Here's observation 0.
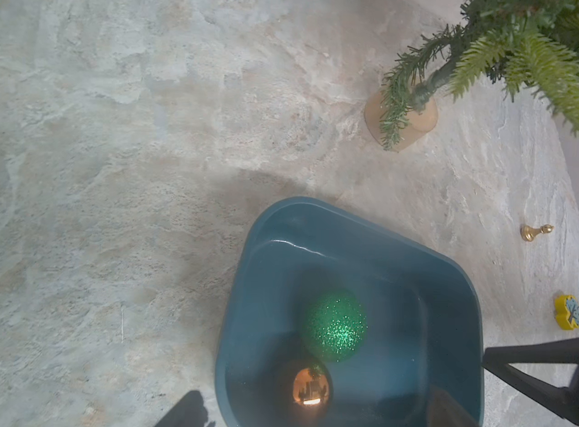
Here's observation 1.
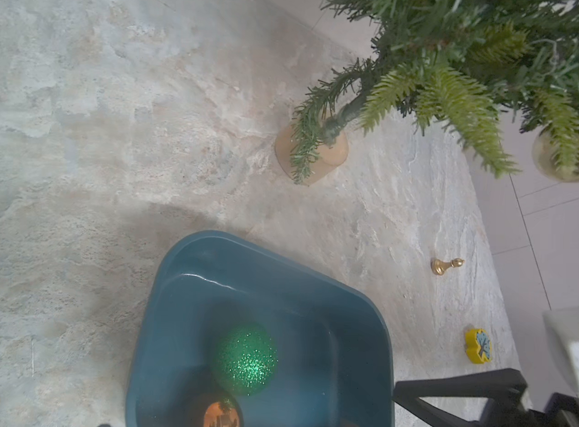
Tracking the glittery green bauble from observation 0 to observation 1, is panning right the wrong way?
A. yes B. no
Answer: A
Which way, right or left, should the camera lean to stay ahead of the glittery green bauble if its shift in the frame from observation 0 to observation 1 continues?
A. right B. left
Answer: B
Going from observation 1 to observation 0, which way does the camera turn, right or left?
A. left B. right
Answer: A
